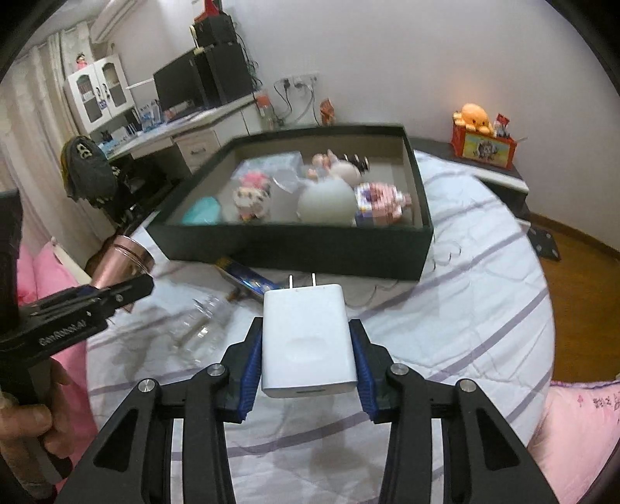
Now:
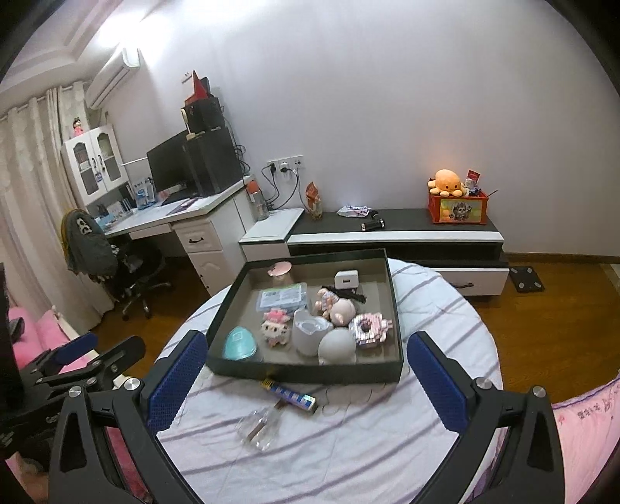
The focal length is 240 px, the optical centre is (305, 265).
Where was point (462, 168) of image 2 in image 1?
[491, 109]
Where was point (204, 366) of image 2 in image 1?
[160, 251]
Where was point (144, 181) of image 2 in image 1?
[150, 104]
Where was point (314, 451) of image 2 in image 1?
hidden
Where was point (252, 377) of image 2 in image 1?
[211, 259]
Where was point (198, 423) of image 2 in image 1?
[135, 321]
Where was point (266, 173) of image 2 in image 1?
[279, 88]
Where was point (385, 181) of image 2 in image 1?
[407, 107]
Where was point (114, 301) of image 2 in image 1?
[116, 226]
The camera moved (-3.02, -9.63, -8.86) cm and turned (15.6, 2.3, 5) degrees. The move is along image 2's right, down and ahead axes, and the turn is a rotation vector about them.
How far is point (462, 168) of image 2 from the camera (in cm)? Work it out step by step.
In image 1: (491, 109)
Lens distortion: too large to triangulate
Depth by eye ~ 108.9 cm
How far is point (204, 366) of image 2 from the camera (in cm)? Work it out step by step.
In image 1: (160, 251)
Lens distortion: too large to triangulate
Depth by eye ~ 34.3 cm
